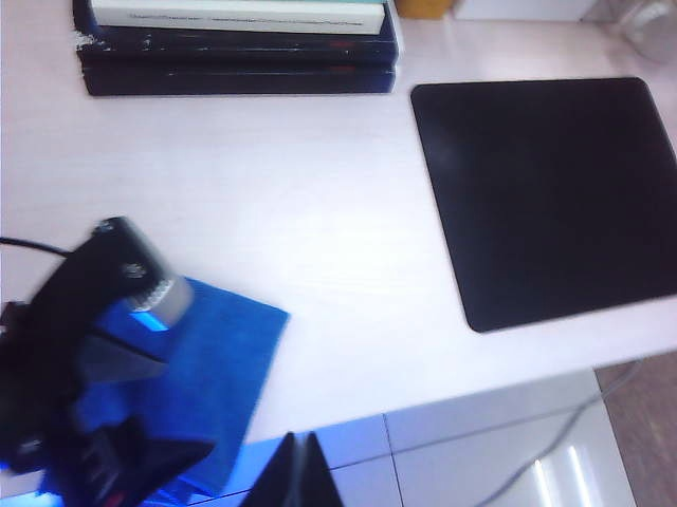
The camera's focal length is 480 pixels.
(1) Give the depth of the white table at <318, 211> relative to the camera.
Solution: 45.9 cm
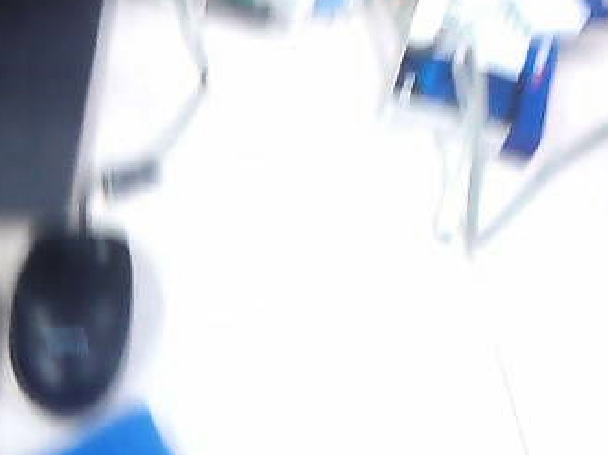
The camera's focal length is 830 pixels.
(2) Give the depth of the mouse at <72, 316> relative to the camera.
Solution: 39.7 cm
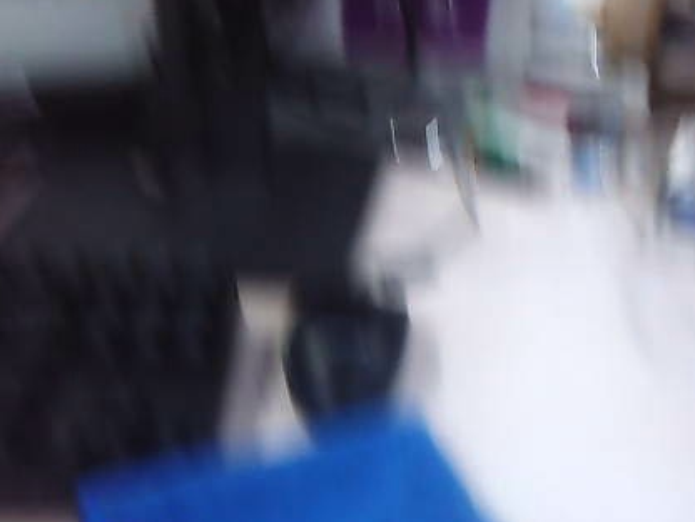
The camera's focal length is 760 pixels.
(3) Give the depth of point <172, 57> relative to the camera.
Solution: 53.8 cm
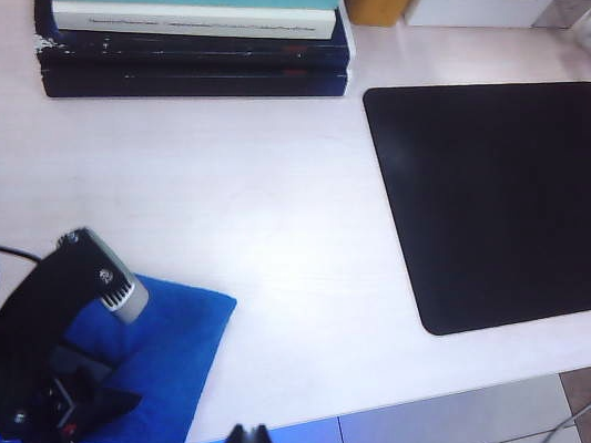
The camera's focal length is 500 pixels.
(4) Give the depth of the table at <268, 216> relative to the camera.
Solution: 47.9 cm
